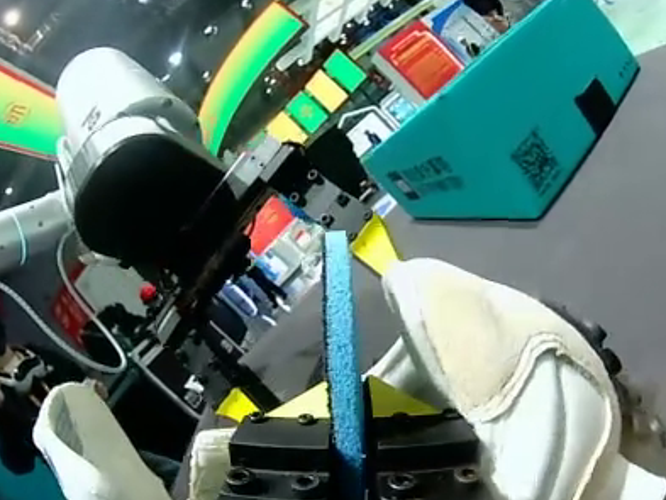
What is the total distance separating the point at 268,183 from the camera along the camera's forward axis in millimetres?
173

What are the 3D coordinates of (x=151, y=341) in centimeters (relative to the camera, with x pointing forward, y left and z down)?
(198.8, 113.5, 56.5)

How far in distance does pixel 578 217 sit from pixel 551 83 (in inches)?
5.57

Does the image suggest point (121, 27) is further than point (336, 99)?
No

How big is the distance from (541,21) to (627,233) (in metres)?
0.242

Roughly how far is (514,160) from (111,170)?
290mm

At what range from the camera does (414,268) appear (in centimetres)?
9.4

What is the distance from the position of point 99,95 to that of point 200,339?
0.646 feet

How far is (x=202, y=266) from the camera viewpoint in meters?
0.191

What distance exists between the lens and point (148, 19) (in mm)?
4547

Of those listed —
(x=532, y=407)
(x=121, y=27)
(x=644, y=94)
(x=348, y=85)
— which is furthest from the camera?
(x=348, y=85)

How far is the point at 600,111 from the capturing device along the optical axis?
28.0 cm

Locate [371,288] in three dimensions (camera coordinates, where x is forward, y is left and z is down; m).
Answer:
(0.528, -0.057, 0.057)

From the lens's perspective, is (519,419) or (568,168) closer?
(519,419)

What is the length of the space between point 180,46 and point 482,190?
23.590 feet

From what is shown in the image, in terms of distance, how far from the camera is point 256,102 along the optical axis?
23.528 feet

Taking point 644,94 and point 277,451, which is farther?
point 644,94

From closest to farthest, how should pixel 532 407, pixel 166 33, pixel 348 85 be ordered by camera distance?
pixel 532 407 < pixel 166 33 < pixel 348 85

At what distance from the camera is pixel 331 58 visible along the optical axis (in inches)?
268.11

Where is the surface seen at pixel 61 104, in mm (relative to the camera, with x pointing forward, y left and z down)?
(230, 241, -127)

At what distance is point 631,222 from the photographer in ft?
0.572

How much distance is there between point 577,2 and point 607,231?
0.992 ft

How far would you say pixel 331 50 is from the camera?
6910 mm
